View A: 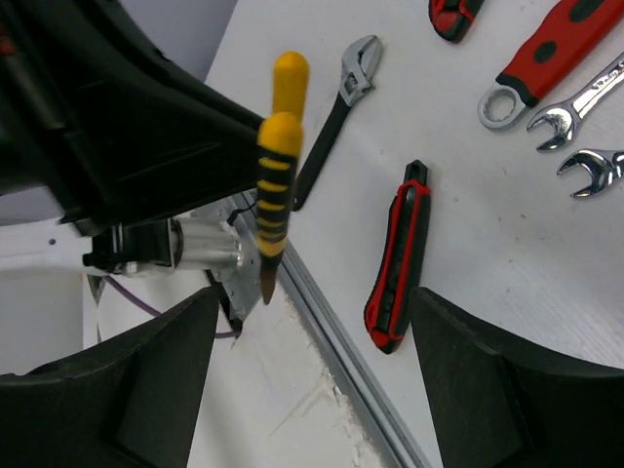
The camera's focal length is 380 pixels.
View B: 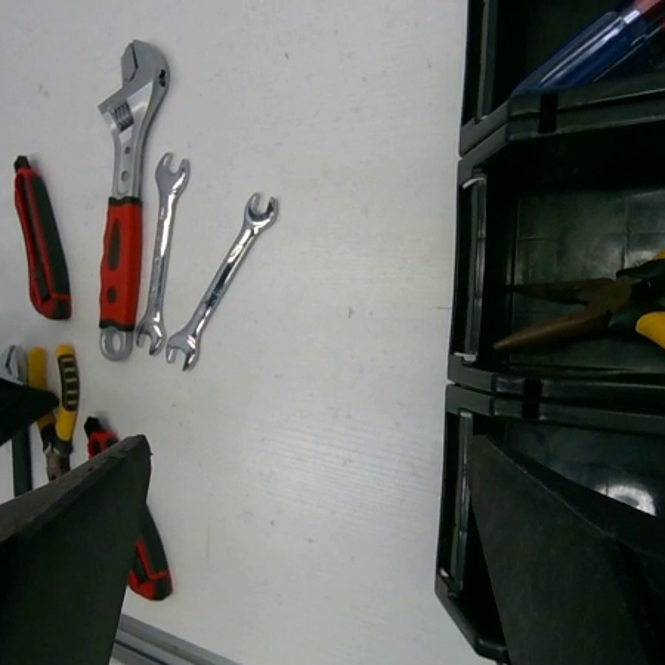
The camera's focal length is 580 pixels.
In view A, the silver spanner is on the right.
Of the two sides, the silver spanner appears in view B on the left.
